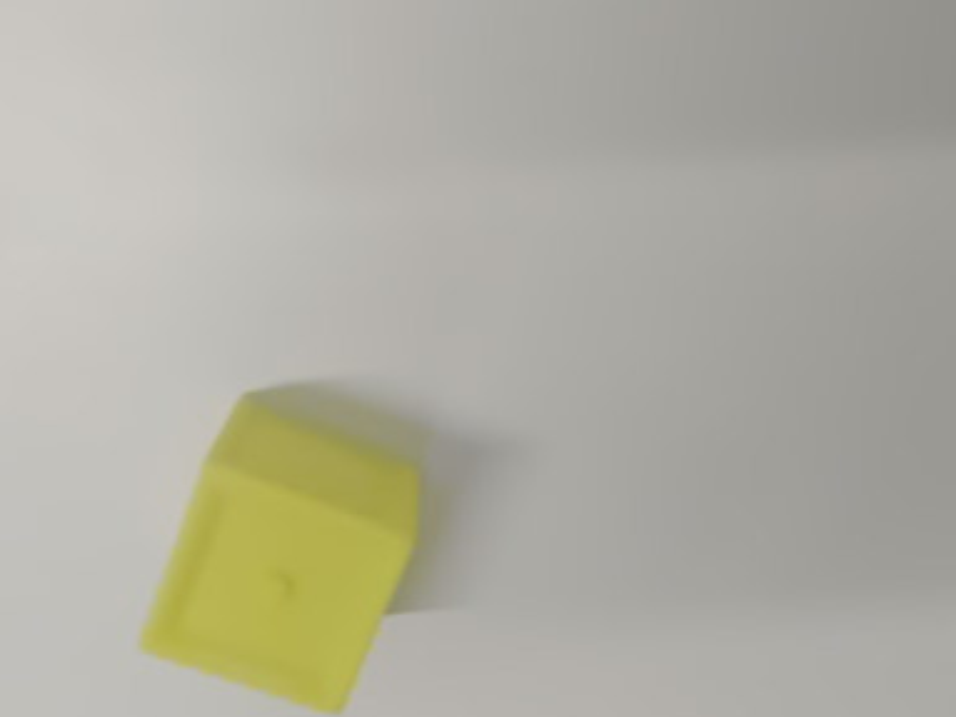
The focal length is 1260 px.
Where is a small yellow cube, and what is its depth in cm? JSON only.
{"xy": [295, 538], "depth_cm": 30.6}
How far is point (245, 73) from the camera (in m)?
0.326
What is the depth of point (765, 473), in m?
0.364
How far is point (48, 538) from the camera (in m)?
0.363
